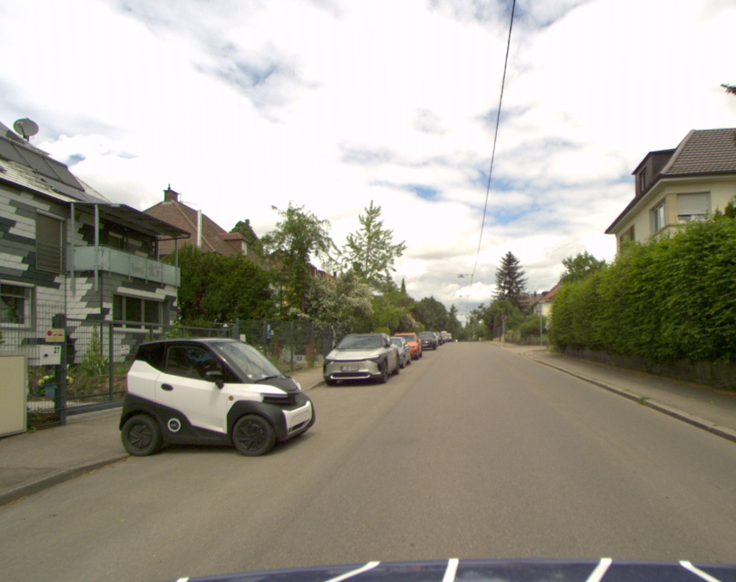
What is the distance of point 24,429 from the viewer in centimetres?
764

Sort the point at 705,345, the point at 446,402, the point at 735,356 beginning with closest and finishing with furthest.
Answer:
1. the point at 735,356
2. the point at 705,345
3. the point at 446,402

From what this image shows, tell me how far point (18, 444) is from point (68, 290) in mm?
14221

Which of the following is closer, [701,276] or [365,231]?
[701,276]

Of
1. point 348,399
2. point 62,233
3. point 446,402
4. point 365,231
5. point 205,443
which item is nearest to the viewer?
point 205,443

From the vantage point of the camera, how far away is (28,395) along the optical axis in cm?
763

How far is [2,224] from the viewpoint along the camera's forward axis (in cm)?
1800

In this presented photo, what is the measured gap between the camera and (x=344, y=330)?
81.3 feet

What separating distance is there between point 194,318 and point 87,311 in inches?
354

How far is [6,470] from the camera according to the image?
20.7ft

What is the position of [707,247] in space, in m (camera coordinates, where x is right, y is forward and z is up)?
(6.97, 8.19, 0.94)

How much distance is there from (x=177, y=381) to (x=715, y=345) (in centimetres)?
959

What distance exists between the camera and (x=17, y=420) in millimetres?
7421

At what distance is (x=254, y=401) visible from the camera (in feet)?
20.2

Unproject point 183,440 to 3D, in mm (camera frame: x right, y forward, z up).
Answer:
(-2270, 6227, -1955)

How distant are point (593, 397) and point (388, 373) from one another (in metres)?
6.57

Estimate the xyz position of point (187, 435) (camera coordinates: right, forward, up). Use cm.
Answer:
(-224, 625, -189)

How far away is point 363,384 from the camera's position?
15.0 metres

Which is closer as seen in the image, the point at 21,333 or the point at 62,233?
the point at 21,333

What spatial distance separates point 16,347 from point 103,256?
13271mm

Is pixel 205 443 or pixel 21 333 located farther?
pixel 21 333

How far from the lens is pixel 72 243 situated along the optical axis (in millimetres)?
20057

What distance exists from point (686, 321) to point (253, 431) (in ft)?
29.3
